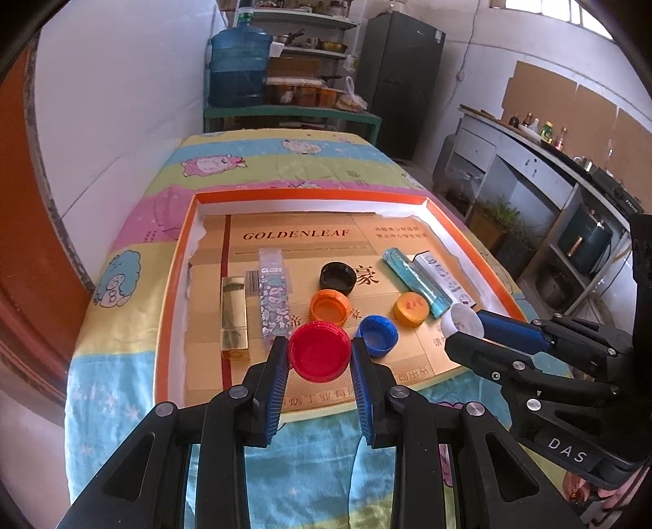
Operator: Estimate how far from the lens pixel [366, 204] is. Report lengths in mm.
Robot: roughly 305 millimeters
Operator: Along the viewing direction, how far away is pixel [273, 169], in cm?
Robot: roughly 38.3 centimeters
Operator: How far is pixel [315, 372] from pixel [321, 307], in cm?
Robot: roughly 8.0 centimeters
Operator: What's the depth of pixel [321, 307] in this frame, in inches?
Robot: roughly 7.6 inches
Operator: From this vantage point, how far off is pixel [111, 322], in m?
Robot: roughly 0.154 meters
